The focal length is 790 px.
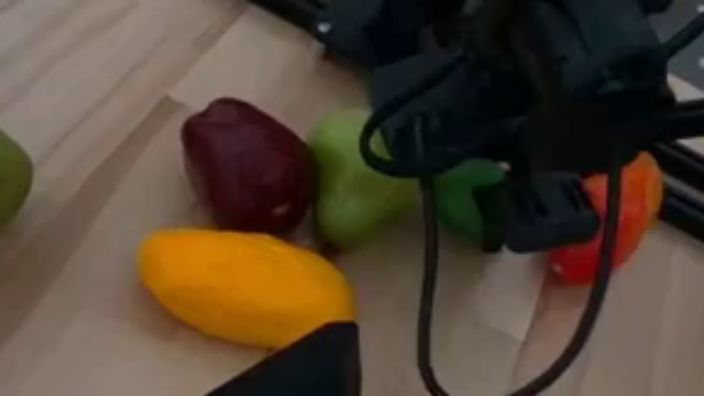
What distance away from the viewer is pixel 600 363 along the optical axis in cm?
50.4

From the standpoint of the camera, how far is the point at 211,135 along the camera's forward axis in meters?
0.462

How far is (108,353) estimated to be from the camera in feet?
1.423

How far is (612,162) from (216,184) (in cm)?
21.9

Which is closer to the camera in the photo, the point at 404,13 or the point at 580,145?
the point at 580,145

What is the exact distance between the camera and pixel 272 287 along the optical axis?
42.4cm

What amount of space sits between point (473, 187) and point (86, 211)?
0.752ft

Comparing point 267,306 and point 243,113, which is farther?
point 243,113

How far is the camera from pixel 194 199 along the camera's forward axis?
50.3 centimetres

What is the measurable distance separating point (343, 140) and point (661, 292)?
0.264m

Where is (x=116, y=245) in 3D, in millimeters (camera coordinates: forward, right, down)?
(472, -129, 27)

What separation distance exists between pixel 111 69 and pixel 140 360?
20.6 cm

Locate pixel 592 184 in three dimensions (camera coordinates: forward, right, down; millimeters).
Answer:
(521, 164, -10)

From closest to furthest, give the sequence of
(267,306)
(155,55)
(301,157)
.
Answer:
(267,306) < (301,157) < (155,55)

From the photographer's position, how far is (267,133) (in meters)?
0.470

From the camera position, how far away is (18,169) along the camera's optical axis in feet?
1.418

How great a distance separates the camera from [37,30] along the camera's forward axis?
1.812 feet

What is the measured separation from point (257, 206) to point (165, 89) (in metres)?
0.135

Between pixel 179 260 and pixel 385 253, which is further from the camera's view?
pixel 385 253

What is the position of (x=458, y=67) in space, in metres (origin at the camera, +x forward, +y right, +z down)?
(0.416, 0.057, -0.069)

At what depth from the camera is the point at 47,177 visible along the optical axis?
0.488 m

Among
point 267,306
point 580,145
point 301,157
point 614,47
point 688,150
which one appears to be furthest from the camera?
point 688,150
